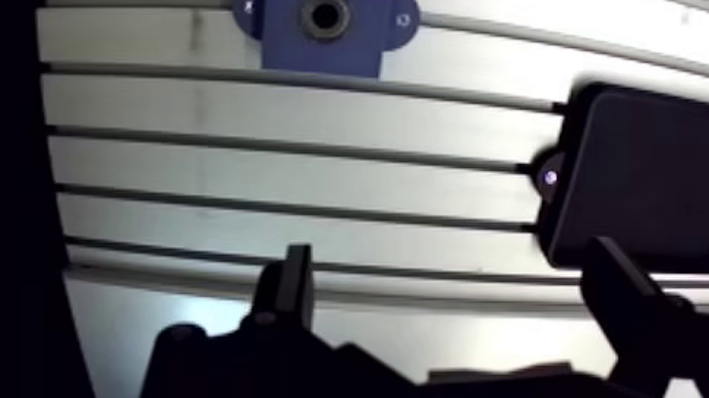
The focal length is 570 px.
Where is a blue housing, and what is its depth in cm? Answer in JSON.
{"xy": [295, 46], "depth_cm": 33.6}
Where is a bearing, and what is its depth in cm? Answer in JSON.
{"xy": [325, 13], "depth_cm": 32.8}
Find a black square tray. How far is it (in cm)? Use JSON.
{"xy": [664, 180], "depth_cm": 40.3}
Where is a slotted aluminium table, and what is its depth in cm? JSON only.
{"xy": [248, 188], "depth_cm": 41.0}
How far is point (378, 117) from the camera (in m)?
0.385
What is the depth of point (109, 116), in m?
0.381
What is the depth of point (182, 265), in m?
0.443
